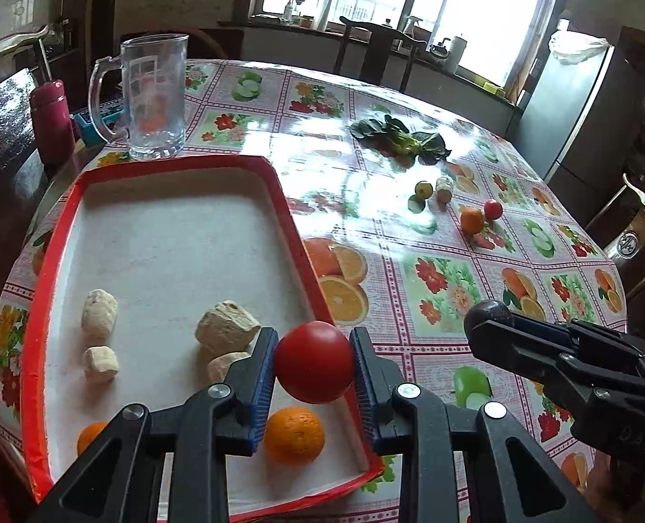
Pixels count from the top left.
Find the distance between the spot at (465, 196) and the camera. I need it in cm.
about 41.5 cm
